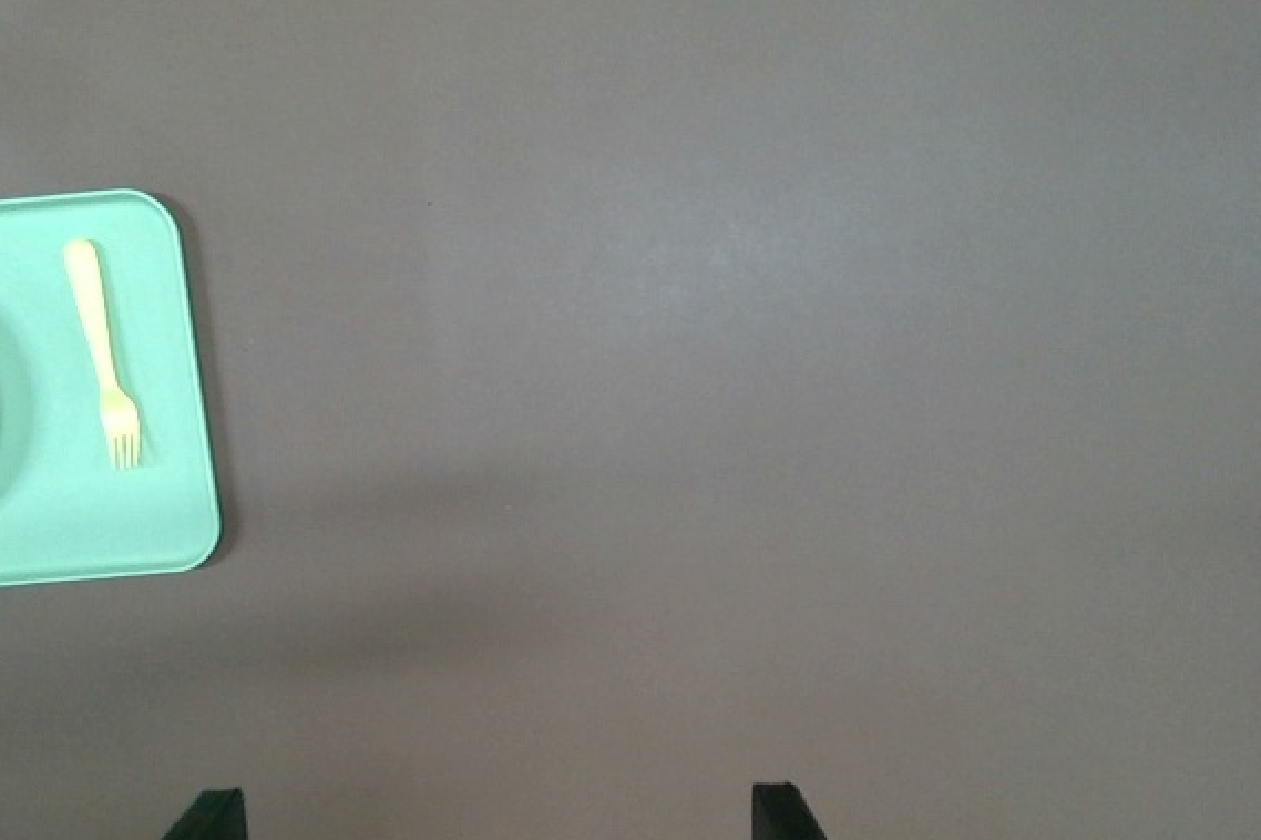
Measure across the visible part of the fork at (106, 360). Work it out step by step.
Real size ≈ 15.8 cm
Opposite edges: (78, 239), (131, 466)
Apparent size = √((131 − 78)² + (466 − 239)²) = 233 px
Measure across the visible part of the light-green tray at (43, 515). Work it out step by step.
Real size ≈ 26.7 cm
Opposite edges: (2, 201), (33, 581)
Apparent size = √((33 − 2)² + (581 − 201)²) = 381 px
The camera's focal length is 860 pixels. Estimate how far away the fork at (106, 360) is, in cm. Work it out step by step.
Depth = focal length × real size ÷ apparent size = 860 × 15.8 ÷ 233 = 58.3 cm
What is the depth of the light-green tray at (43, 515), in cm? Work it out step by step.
Depth = focal length × real size ÷ apparent size = 860 × 26.7 ÷ 381 = 60.3 cm
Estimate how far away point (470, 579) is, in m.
0.62
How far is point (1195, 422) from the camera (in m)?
0.59
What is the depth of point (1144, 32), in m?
0.56
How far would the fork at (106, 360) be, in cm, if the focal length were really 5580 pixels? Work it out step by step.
Depth = focal length × real size ÷ apparent size = 5580 × 15.8 ÷ 233 = 378.4 cm
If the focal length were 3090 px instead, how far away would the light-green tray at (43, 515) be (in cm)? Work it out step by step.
Depth = focal length × real size ÷ apparent size = 3090 × 26.7 ÷ 381 = 216.5 cm
